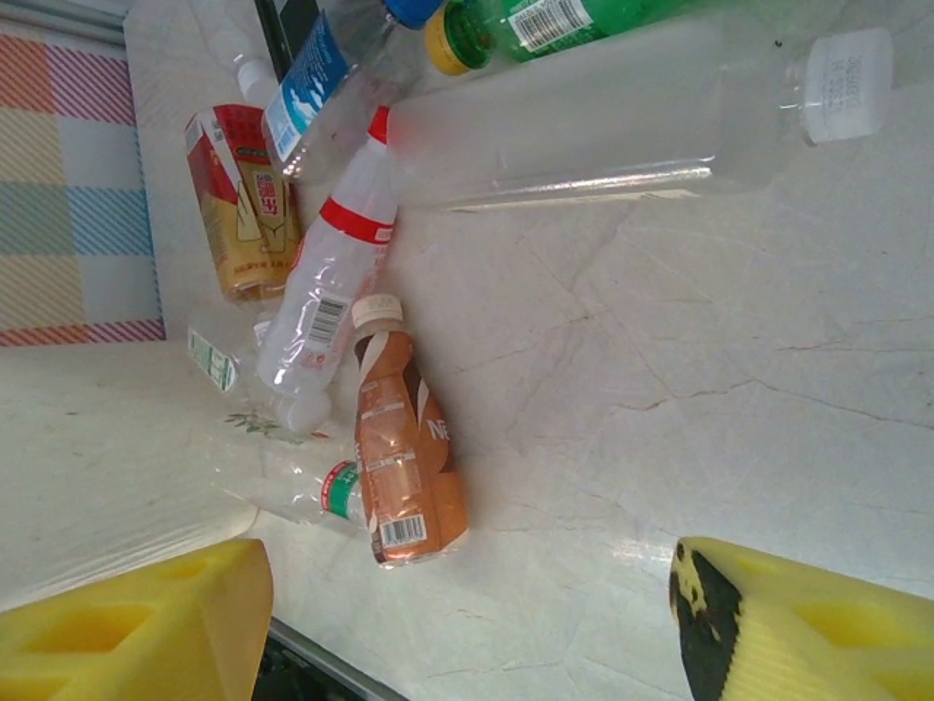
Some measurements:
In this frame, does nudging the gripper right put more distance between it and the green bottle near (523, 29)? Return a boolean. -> False
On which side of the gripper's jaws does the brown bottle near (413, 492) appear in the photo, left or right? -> left
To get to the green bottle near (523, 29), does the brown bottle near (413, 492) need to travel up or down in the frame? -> up
